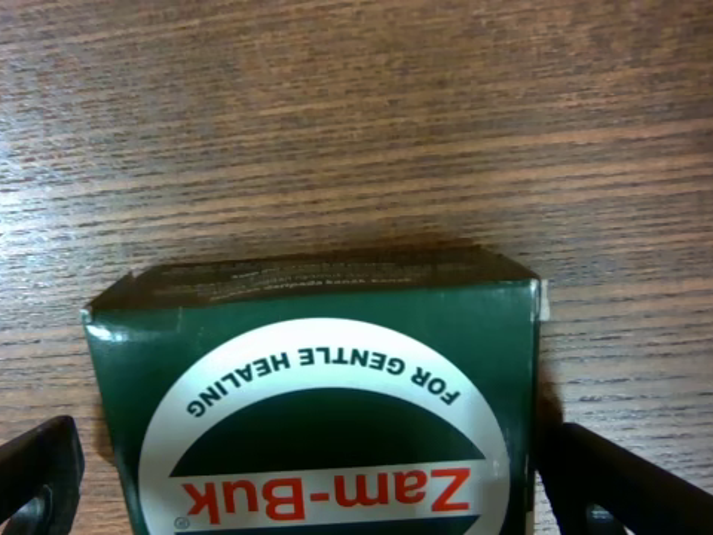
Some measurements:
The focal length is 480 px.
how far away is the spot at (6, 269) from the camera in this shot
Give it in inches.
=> 3.5 inches.
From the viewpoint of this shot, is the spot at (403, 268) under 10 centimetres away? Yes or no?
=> Yes.
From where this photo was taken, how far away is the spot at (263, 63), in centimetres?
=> 8.2 centimetres.
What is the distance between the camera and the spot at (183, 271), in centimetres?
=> 8.7 centimetres.
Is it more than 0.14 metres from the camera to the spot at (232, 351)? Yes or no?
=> No.
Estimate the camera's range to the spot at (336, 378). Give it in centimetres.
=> 6.8 centimetres.
